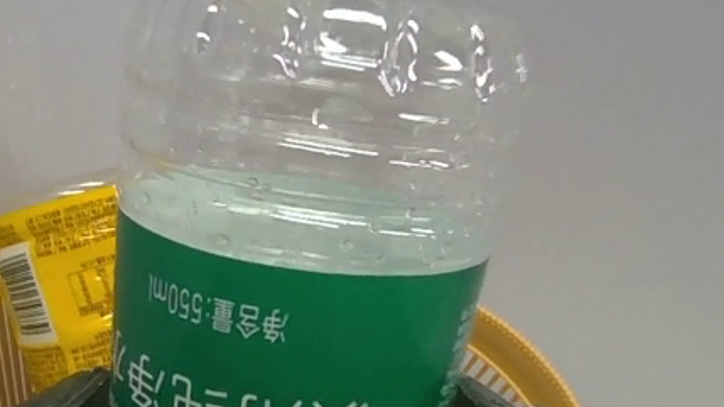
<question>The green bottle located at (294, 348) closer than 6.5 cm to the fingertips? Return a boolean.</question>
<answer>true</answer>
